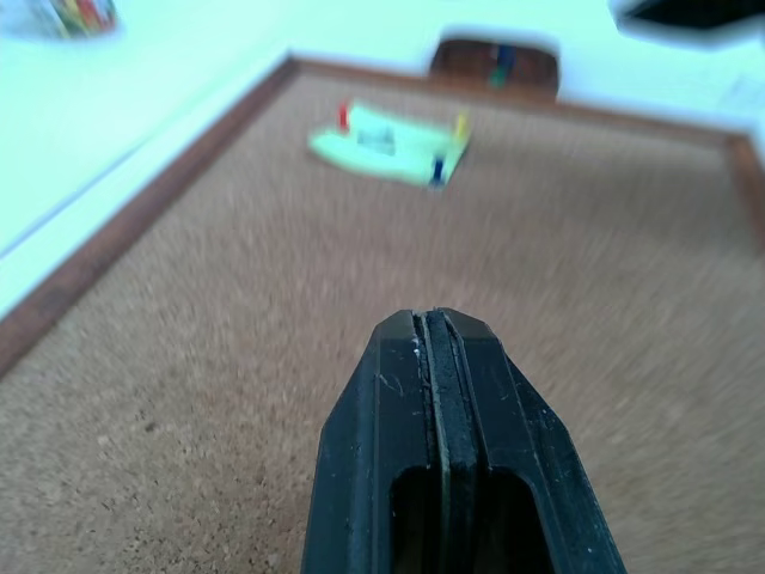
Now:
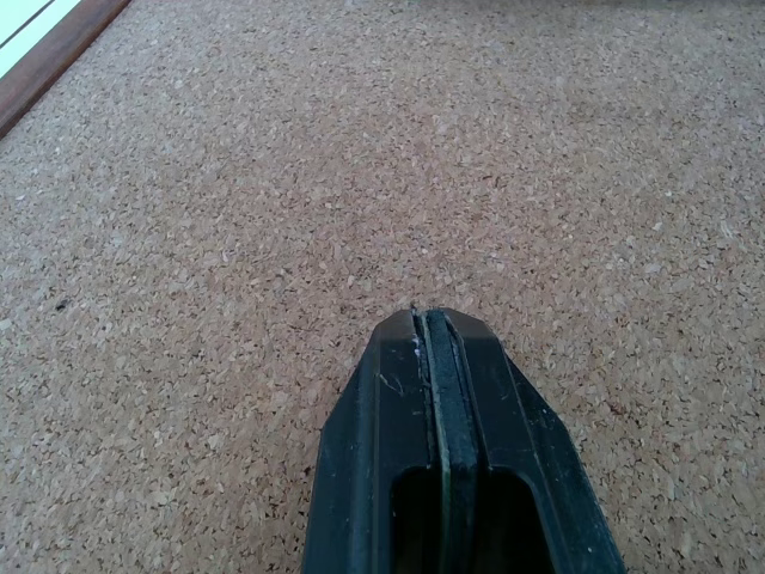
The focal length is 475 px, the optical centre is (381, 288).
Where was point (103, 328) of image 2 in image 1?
[183, 451]
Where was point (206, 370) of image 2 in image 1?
[267, 496]
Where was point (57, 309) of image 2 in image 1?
[145, 430]
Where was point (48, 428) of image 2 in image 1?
[135, 537]
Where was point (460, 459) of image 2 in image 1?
on the gripper
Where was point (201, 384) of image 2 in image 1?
[263, 508]
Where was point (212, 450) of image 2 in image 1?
[270, 567]
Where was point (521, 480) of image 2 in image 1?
on the gripper
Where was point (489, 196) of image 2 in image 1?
hidden
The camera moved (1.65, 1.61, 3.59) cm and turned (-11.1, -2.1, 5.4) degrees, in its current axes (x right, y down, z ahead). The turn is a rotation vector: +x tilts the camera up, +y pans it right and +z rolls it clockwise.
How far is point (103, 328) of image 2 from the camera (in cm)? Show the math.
In image 1: (183, 451)
Lens distortion: small
Corrected for the turn = (183, 451) rotated by (11.1, 2.1, -5.4) degrees = (223, 368)
Parallax in x = 223 - 103 = 120 px
Pixels from centre = 223 - 381 = -158 px
Depth = (focal length * move right - pixels from centre * move ahead) / parallax = (475 * 1.65 - (-158) * 3.59) / 120 = (783.75 - (-567.22)) / 120 = 1350.97 / 120 = 11.3 cm
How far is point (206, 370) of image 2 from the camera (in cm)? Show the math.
In image 1: (267, 496)
Lens distortion: small
Corrected for the turn = (267, 496) rotated by (11.1, 2.1, -5.4) degrees = (306, 401)
Parallax in x = 306 - 206 = 100 px
Pixels from centre = 306 - 381 = -75 px
Depth = (focal length * move right - pixels from centre * move ahead) / parallax = (475 * 1.65 - (-75) * 3.59) / 100 = (783.75 - (-269.25)) / 100 = 1053 / 100 = 10.5 cm
